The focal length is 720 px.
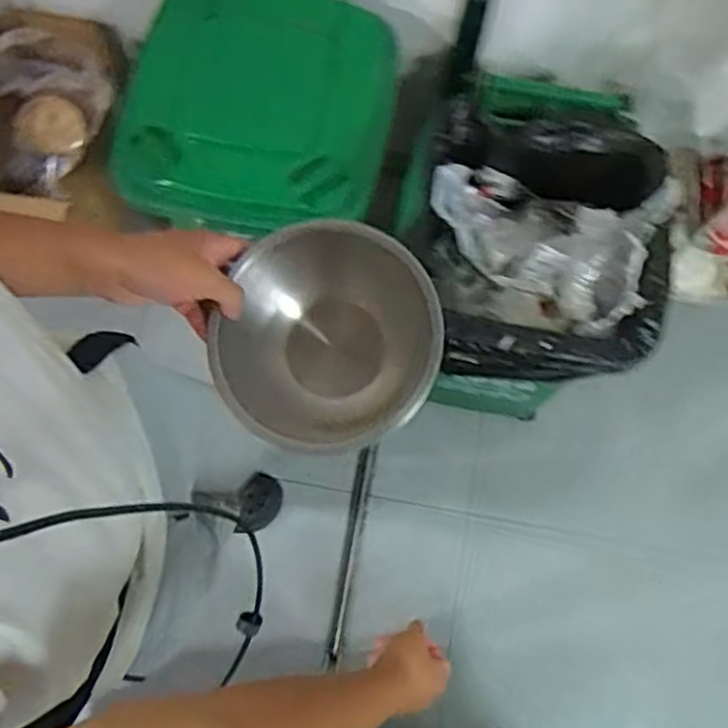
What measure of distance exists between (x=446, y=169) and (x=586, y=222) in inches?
10.09

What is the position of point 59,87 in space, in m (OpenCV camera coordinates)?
(-0.642, -0.583, 1.509)

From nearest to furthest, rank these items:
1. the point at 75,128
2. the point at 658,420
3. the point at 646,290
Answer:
the point at 646,290
the point at 75,128
the point at 658,420

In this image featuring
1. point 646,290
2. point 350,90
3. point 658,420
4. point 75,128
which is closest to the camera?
point 646,290

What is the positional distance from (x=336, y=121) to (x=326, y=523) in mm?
856

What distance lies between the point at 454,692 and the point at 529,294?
2.901 ft

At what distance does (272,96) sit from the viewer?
51.74 inches

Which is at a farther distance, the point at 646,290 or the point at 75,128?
the point at 75,128

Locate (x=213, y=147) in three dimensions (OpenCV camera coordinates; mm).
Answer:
(-232, -335, 1109)

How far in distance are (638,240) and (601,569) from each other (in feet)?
2.569

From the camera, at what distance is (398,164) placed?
1748 millimetres

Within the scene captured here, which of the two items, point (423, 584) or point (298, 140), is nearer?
point (298, 140)

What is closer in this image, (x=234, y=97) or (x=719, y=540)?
(x=234, y=97)

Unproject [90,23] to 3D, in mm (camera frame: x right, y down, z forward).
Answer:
(-565, -702, 1479)

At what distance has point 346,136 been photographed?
1.311m

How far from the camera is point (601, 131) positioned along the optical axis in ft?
3.932

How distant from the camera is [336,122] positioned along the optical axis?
130.8 cm

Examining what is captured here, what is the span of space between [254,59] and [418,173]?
378 millimetres

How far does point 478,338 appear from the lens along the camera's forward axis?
3.536ft

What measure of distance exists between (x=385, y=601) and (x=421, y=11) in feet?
3.902

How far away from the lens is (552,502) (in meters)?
1.627

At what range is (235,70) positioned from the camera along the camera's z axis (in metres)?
1.306

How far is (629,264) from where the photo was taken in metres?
1.135
